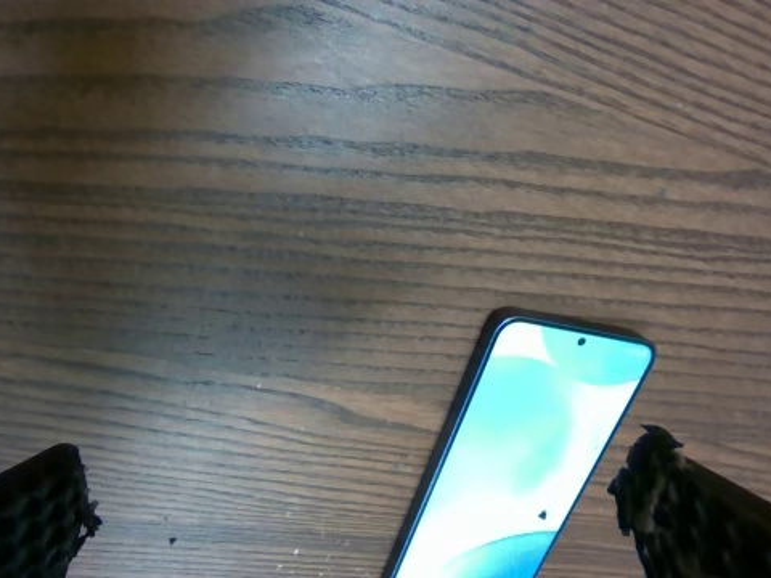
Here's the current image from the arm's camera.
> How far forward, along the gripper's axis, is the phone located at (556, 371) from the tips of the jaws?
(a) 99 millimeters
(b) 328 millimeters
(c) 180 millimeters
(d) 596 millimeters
a
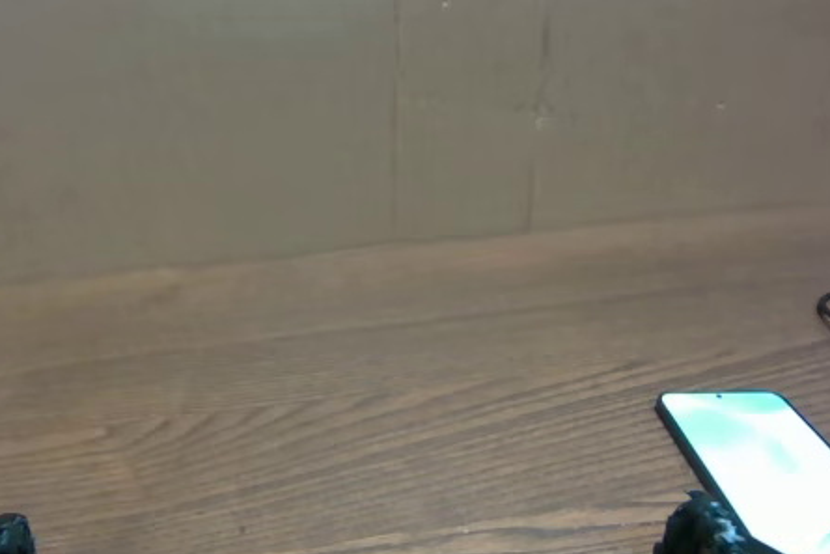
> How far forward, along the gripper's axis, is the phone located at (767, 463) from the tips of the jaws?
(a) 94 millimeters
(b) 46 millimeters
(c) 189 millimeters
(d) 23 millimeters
c
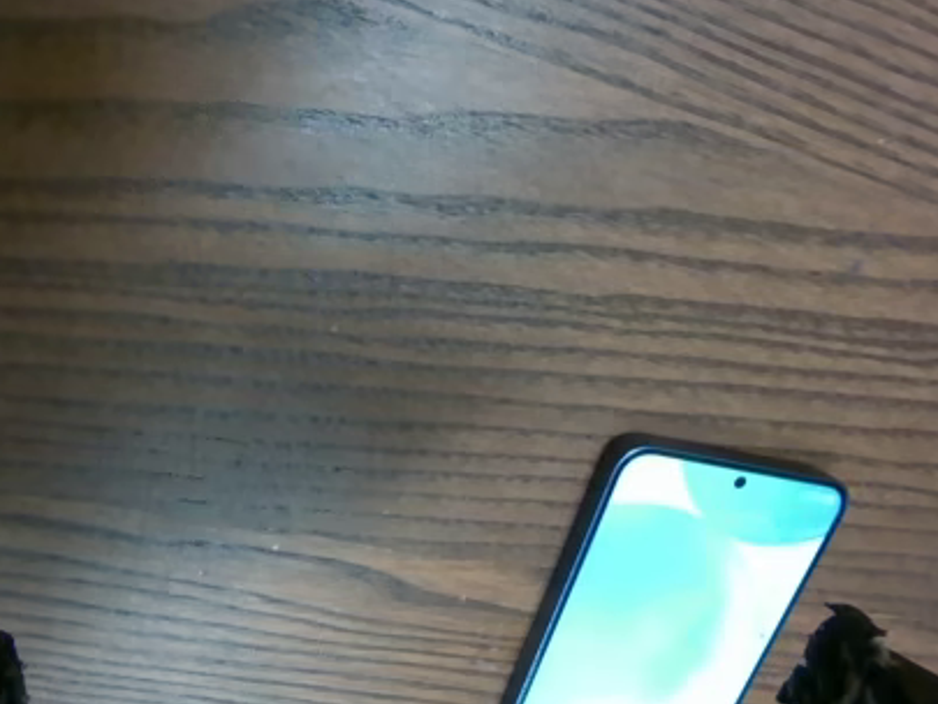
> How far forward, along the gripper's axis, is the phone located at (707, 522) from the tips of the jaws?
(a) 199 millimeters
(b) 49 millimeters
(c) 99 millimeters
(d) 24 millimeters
c
